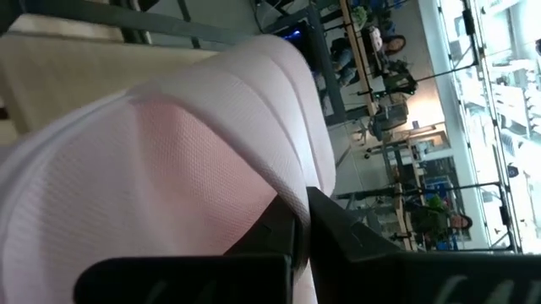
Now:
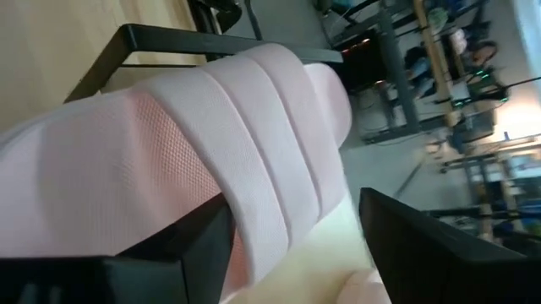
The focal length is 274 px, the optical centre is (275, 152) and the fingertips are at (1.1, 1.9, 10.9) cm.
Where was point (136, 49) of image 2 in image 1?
[25, 11]
